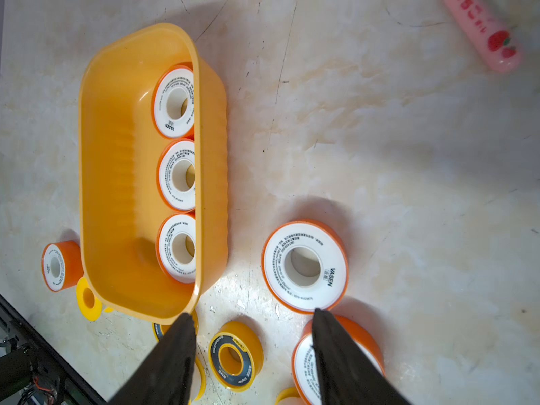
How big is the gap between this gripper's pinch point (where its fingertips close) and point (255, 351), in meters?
0.160

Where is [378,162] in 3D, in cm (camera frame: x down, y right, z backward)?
(-3.1, 8.7, -19.1)

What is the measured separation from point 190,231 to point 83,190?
0.423ft

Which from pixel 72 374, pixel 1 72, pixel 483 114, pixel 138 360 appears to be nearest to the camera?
pixel 483 114

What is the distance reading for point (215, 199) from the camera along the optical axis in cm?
20.8

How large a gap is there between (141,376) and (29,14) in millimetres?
639

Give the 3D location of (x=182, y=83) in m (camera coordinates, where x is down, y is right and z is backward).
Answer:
(-0.116, -0.092, -0.228)

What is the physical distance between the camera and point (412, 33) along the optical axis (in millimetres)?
178

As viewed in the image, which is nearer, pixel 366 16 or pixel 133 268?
pixel 366 16

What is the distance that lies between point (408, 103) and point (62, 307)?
1.831 ft

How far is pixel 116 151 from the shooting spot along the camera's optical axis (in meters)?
0.266

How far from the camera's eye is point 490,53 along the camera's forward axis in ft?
0.511

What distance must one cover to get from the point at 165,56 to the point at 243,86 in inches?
3.38

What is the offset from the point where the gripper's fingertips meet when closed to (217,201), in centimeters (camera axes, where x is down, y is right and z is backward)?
(-4.9, -4.4, -11.6)

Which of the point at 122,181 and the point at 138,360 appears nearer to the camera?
the point at 122,181

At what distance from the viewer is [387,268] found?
7.56 inches

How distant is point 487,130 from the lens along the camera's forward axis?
166mm

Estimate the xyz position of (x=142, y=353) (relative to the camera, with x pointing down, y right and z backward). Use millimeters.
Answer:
(192, -175, -303)

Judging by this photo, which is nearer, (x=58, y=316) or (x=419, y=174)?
(x=419, y=174)

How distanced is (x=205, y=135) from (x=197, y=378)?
253 millimetres

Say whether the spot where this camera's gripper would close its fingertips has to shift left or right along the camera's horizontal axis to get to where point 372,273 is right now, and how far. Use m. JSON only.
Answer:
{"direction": "right", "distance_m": 0.090}

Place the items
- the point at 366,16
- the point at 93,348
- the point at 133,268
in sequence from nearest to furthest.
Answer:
the point at 366,16 < the point at 133,268 < the point at 93,348

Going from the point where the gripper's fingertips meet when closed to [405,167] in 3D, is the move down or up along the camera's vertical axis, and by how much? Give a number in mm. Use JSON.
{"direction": "up", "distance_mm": 74}

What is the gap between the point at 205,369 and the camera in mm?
266

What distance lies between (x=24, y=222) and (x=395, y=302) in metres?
0.624

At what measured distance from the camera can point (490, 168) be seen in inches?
6.56

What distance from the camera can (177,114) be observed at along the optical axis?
0.793 feet
